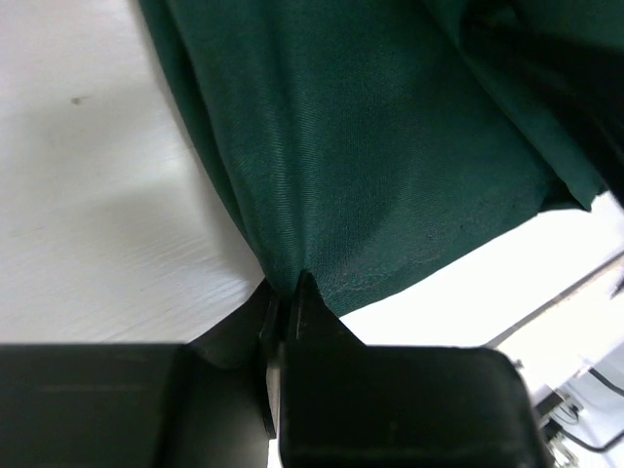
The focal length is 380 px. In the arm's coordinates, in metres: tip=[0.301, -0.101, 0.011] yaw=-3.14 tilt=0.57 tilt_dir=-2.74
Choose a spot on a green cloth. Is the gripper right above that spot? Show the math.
Green cloth: pixel (369, 153)
Where the gripper would land: (288, 277)
Offset right in the picture ≈ 0.032 m
Offset up in the picture ≈ 0.046 m
Picture right, in the arm's axes = (cos(yaw), sin(yaw)) = (cos(-3.14), sin(-3.14)) = (-1.000, -0.002)
Picture up, in the arm's axes = (-sin(yaw), cos(yaw)) = (0.002, -1.000)
Move = offset right * picture right + offset up * picture up = 0.032 * (-1.000, -0.002) + 0.046 * (0.002, -1.000) = (-0.032, -0.046) m
Goal = tip + move = (0.301, -0.101) + (-0.032, -0.046) = (0.269, -0.147) m
Distance to move = sqrt((-0.032)^2 + (-0.046)^2) = 0.056 m
Lined up (within 0.02 m)? 0.056 >= 0.02, so no
